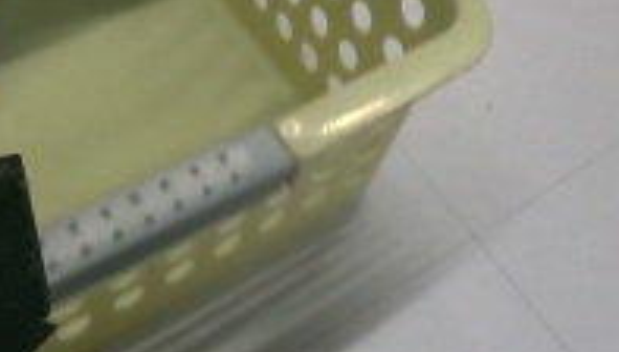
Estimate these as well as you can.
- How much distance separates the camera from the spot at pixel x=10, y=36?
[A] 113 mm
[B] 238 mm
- B
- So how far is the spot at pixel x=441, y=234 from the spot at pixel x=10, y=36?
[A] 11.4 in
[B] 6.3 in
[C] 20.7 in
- B
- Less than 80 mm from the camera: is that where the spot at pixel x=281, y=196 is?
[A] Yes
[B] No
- B
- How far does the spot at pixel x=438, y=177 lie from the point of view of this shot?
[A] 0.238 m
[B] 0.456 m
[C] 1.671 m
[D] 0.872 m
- A
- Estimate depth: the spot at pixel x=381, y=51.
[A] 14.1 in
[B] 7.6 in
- B
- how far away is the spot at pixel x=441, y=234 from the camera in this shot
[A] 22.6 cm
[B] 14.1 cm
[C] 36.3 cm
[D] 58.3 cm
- A
